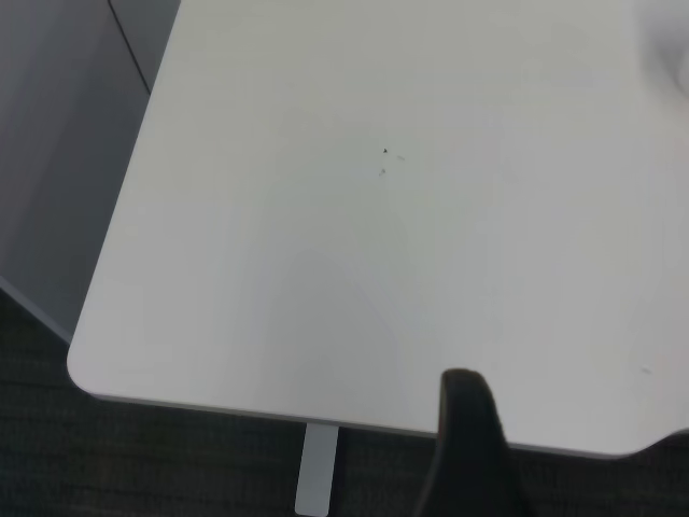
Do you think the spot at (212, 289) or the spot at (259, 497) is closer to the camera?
The spot at (212, 289)
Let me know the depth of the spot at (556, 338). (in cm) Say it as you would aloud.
Forty-nine centimetres
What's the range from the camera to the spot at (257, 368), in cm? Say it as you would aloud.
Forty-eight centimetres
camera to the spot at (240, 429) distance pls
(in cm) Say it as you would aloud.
One hundred thirty-four centimetres
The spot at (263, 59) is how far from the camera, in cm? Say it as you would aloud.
Sixty-three centimetres
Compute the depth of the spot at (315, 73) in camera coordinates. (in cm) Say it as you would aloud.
Sixty-two centimetres
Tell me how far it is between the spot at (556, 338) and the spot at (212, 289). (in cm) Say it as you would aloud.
Twenty-six centimetres
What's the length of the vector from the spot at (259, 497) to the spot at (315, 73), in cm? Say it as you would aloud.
Ninety-two centimetres
